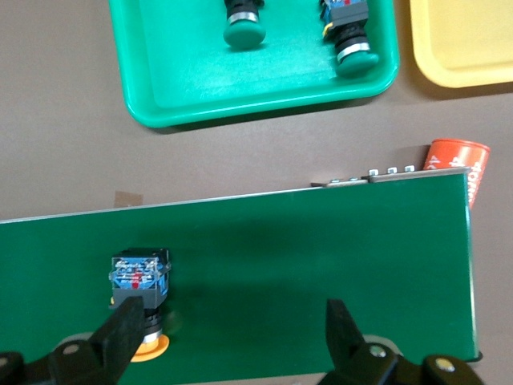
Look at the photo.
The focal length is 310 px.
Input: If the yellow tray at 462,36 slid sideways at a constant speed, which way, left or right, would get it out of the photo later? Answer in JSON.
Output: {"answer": "left"}
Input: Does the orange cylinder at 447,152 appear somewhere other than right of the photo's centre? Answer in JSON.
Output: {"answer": "no"}
